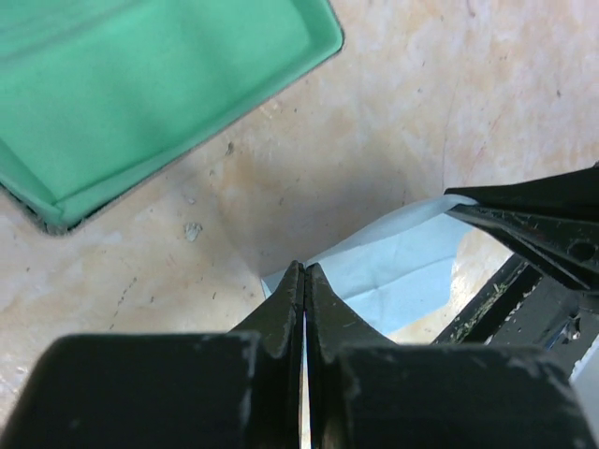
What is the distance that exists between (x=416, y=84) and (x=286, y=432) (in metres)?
0.219

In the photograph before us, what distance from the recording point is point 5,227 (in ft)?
0.455

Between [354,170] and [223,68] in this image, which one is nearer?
[223,68]

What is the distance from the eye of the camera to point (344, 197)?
0.694ft

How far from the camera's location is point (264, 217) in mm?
189

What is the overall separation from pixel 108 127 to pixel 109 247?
0.165 ft

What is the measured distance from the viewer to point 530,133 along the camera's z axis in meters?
0.289

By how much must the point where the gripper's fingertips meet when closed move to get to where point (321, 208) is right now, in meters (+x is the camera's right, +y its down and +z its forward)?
(0.009, -0.029, 0.056)

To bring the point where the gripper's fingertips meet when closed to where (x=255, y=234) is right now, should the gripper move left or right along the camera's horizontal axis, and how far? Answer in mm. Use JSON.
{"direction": "left", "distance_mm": 26}

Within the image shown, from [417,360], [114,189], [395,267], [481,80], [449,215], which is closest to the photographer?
[417,360]

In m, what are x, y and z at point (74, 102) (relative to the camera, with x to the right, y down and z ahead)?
(-0.091, -0.049, 0.144)

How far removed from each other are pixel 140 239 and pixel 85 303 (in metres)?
0.035

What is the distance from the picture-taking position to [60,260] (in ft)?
0.487

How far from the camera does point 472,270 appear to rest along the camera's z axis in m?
0.272

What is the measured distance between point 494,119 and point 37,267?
29.2cm

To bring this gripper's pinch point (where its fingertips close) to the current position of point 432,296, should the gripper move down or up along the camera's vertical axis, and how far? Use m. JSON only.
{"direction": "down", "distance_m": 0.031}

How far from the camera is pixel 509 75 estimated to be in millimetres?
270

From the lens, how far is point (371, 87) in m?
0.212

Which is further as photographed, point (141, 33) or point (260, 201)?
point (260, 201)

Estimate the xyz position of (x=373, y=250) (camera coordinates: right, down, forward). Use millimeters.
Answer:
(39, 14, 208)

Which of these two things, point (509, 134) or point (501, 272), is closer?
point (509, 134)

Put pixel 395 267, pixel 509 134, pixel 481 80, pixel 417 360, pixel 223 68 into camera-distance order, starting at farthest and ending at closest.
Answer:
pixel 509 134
pixel 481 80
pixel 395 267
pixel 223 68
pixel 417 360

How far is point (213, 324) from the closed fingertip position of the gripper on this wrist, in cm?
6.4

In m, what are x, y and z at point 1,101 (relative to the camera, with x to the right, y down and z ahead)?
(-0.112, -0.046, 0.133)

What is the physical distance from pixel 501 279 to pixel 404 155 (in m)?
0.169

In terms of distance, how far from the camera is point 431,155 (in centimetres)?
24.1

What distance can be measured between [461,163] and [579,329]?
22.4 centimetres
